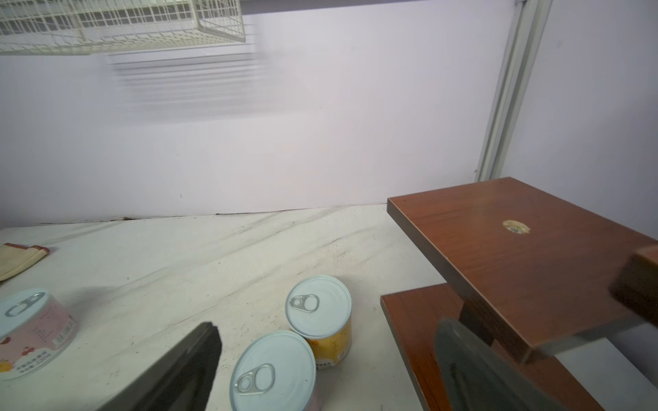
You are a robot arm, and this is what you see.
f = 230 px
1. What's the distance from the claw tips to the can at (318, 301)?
~177 mm
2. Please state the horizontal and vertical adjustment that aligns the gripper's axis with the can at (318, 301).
left 9 mm and down 125 mm
